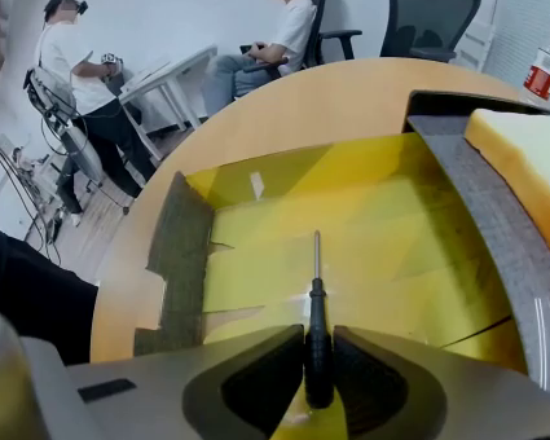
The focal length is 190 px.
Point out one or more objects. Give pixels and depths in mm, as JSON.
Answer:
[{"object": "slim black-handled screwdriver", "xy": [316, 321], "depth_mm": 105}, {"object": "yellow open container", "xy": [295, 229], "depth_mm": 154}]

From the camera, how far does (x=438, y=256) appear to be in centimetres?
10.3

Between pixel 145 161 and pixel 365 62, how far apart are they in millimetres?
1857

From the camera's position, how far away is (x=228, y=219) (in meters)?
0.183

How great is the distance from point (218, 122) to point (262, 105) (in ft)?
0.253

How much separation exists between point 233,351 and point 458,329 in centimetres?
12.9

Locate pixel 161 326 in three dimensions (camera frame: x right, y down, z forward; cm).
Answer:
(-7.3, 6.3, 10.7)

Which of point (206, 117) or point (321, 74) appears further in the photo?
point (206, 117)

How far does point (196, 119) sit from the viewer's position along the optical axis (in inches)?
56.69

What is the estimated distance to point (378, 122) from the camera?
0.671 ft

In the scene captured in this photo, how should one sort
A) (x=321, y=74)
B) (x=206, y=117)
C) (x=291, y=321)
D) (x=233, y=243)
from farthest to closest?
(x=206, y=117) > (x=321, y=74) > (x=233, y=243) > (x=291, y=321)

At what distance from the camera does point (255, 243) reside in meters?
0.159

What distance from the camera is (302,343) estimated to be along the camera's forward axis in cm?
9.8

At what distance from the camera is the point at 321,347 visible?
0.096 meters

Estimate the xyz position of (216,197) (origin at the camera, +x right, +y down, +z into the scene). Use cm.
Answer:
(-5.3, -2.0, 18.0)

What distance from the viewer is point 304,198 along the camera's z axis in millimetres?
167

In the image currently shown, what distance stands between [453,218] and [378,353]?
124 mm

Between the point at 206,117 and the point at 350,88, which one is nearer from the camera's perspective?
the point at 350,88
